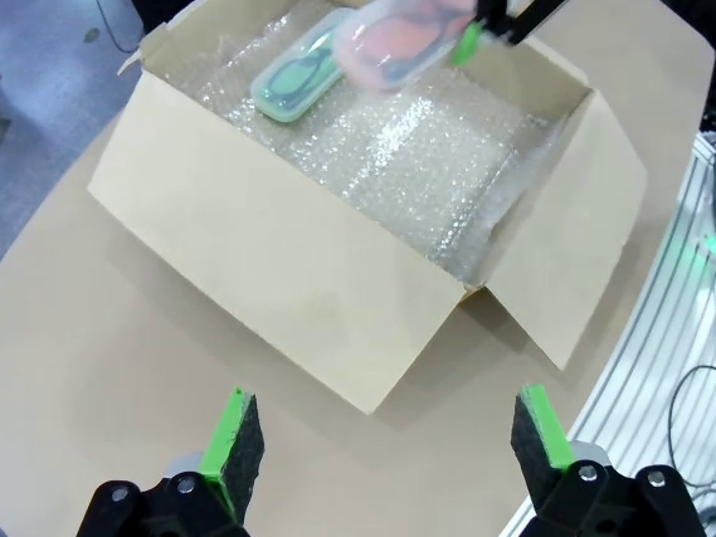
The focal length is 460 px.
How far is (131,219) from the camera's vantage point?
375mm

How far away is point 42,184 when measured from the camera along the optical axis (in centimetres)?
128.9

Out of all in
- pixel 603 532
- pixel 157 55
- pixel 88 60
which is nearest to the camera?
pixel 603 532

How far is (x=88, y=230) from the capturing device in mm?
420

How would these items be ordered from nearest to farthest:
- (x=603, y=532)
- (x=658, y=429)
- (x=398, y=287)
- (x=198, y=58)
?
(x=603, y=532) < (x=398, y=287) < (x=198, y=58) < (x=658, y=429)

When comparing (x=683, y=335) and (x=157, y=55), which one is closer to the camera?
(x=157, y=55)

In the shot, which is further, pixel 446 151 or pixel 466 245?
pixel 446 151

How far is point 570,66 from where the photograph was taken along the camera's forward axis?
15.39 inches

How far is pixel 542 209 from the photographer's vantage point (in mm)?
338

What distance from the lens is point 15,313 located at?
0.390m

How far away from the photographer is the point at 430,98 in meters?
0.471

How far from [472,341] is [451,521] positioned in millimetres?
174

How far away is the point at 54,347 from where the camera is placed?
1.271 ft

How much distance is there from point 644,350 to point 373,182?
0.475 m

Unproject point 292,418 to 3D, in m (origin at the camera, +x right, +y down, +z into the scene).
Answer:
(-0.059, 0.134, 0.391)

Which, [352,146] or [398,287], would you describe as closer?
[398,287]

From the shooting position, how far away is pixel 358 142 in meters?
0.450

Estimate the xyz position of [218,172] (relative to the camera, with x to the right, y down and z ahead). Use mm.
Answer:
(-113, -77, 351)

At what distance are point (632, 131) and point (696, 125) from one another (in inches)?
5.86

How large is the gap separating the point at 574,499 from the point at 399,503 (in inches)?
13.10

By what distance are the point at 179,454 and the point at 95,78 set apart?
1582 mm

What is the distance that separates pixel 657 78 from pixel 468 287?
49.7 centimetres

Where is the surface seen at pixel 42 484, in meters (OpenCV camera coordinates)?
(-0.326, 0.220, 0.349)
